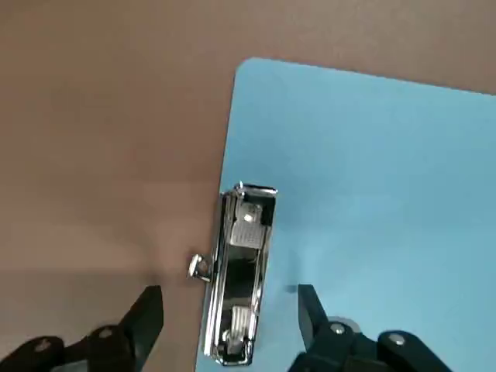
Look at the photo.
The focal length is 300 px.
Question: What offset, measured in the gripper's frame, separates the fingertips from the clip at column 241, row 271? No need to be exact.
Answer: Right 5 mm, up 11 mm and forward 2 mm

